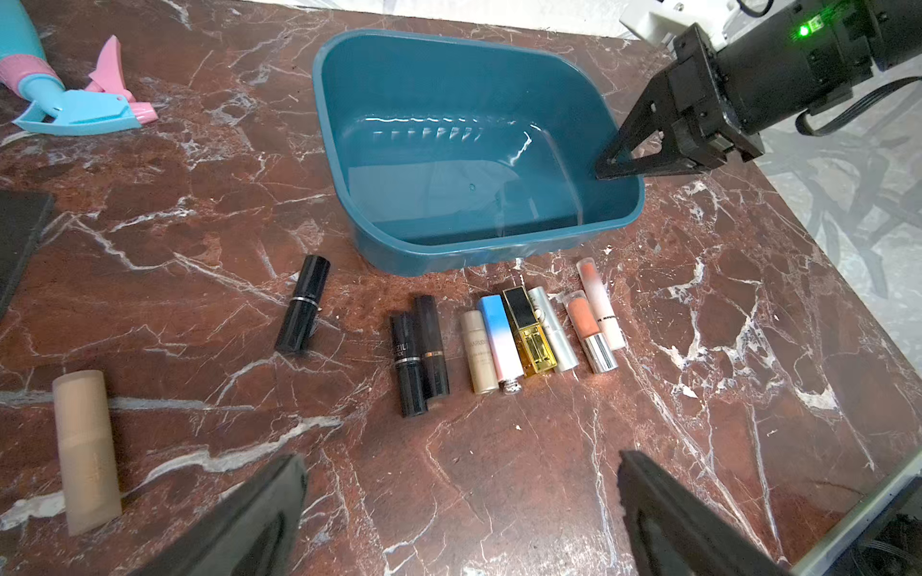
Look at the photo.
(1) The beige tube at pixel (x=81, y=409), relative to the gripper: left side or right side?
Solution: left
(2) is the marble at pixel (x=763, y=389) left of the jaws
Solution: no
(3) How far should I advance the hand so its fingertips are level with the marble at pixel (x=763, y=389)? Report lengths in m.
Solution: 0.208 m
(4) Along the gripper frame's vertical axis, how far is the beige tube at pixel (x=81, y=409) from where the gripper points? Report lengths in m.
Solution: 0.059 m down
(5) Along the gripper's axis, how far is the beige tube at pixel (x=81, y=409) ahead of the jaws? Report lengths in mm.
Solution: 77 mm
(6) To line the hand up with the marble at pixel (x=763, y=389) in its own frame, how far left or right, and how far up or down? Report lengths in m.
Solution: 0.338 m right, then 0.168 m down
